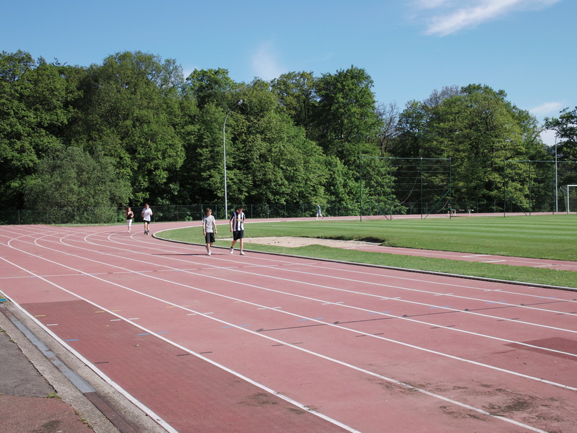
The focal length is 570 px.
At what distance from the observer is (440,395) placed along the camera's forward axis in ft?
19.4

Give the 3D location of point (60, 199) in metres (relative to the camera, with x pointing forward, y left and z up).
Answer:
(53.04, 21.07, 1.56)

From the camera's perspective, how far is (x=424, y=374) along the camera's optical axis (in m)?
6.66

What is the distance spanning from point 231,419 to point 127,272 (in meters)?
12.1

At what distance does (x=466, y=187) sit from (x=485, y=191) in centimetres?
235

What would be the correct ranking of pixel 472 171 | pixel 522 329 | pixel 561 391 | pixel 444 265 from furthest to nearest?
pixel 472 171, pixel 444 265, pixel 522 329, pixel 561 391

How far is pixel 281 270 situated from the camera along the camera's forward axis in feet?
55.9

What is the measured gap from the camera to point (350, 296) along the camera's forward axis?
40.0 ft

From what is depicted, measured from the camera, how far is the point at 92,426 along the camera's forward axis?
5.05 m

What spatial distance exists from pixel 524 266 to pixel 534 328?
8769 millimetres

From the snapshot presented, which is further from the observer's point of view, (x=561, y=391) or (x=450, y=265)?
(x=450, y=265)

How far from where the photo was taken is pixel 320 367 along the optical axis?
7.03m

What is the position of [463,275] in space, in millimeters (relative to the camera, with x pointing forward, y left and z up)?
(14883, -4615, -1561)

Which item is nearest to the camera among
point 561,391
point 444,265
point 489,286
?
point 561,391

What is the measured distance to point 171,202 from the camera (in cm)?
6466

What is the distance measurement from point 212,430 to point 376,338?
3900mm

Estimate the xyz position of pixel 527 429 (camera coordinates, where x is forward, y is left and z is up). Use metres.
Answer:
(4.98, -2.12, -1.89)

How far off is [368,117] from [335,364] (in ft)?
246

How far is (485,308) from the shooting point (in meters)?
10.7

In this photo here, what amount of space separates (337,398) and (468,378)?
5.55ft

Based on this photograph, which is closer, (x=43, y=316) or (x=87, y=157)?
(x=43, y=316)

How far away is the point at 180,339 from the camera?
8.46 metres

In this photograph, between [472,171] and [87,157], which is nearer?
[87,157]
